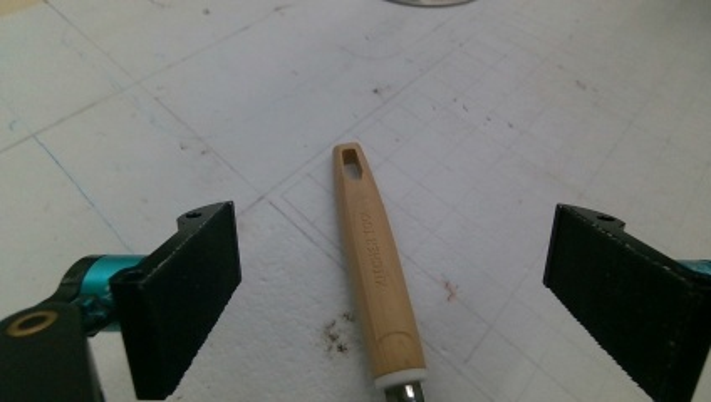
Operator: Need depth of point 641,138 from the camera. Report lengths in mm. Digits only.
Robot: 230
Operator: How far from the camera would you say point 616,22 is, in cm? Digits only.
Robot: 30.1
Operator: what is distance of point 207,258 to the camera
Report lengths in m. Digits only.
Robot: 0.085
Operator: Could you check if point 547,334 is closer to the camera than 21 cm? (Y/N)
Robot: Y
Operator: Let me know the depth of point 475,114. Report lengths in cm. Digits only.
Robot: 23.2
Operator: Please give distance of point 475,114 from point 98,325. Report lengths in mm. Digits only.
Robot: 221
